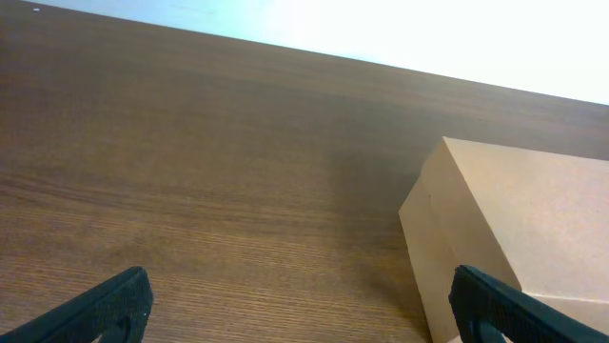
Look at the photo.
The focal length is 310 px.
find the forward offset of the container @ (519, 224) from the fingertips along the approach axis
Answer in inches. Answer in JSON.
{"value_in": 3.5}
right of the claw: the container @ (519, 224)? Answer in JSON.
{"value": true}
